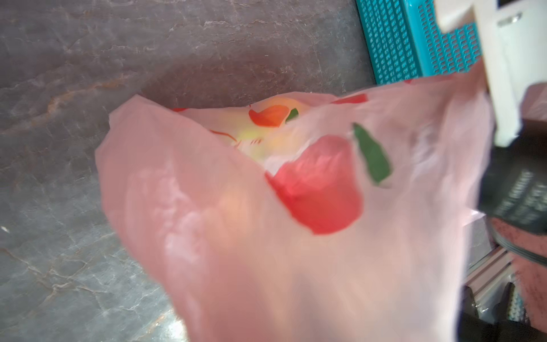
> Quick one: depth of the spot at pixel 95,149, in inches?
9 inches.
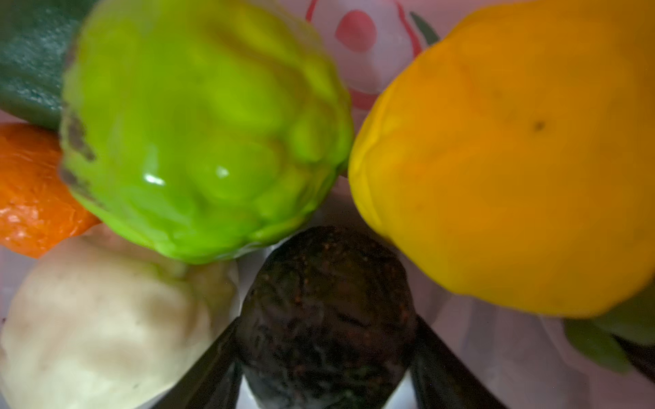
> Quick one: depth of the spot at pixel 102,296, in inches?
3 inches.
